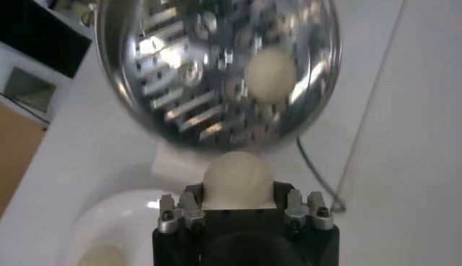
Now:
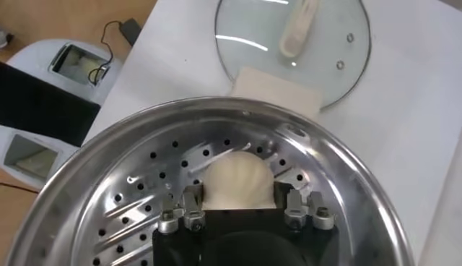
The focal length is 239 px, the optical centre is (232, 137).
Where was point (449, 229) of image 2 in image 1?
[385, 94]
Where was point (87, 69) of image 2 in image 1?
[79, 12]
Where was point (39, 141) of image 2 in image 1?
[38, 73]
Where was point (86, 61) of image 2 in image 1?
[78, 5]
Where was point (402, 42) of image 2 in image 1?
out of view
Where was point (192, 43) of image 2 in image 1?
out of view
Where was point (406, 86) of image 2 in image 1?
out of view
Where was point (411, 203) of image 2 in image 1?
[360, 75]
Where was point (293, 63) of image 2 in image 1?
out of view
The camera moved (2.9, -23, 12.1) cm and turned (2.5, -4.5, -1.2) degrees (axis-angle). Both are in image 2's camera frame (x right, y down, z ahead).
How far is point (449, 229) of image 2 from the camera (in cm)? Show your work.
In image 1: (385, 94)
Lens distortion: small
Corrected for the turn = (385, 94) rotated by (-2.5, 4.5, 1.2) degrees = (413, 106)
Parallax in y = 106 − 229 = -123 px
Pixels from centre = 106 − 137 = -31 px
Depth = (focal length × move down − pixels from centre × move ahead) / parallax = (239 × (-23) − (-31) × 12.1) / (-123) = (-5497 − (-375.1)) / (-123) = -5121.9 / (-123) = 41.6 cm
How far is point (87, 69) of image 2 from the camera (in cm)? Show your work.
In image 1: (79, 12)
Lens distortion: small
Corrected for the turn = (79, 12) rotated by (-2.5, 4.5, 1.2) degrees = (109, 27)
Parallax in y = 27 − 69 = -42 px
Pixels from centre = 27 − 137 = -110 px
Depth = (focal length × move down − pixels from centre × move ahead) / parallax = (239 × (-23) − (-110) × 12.1) / (-42) = (-5497 − (-1331)) / (-42) = -4166 / (-42) = 99.2 cm
